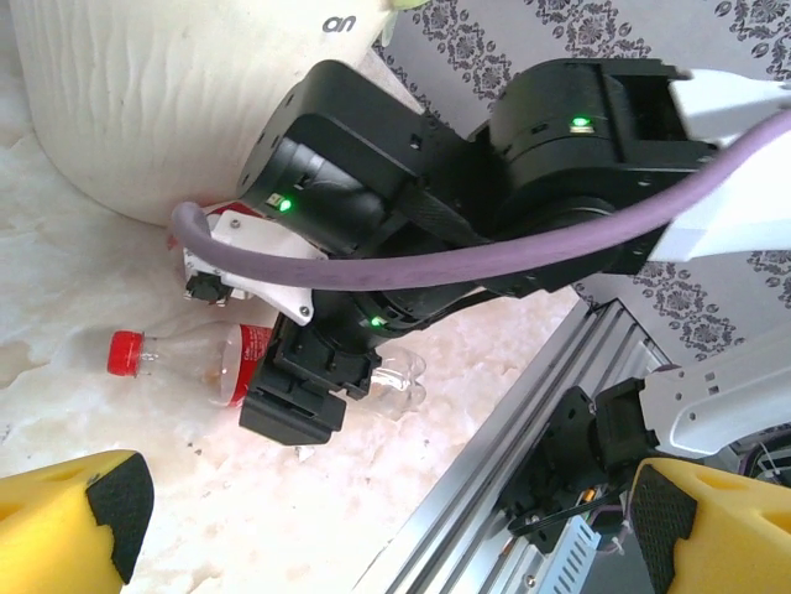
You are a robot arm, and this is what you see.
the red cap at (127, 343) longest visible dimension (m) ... 0.03
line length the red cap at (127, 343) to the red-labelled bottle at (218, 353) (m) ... 0.06
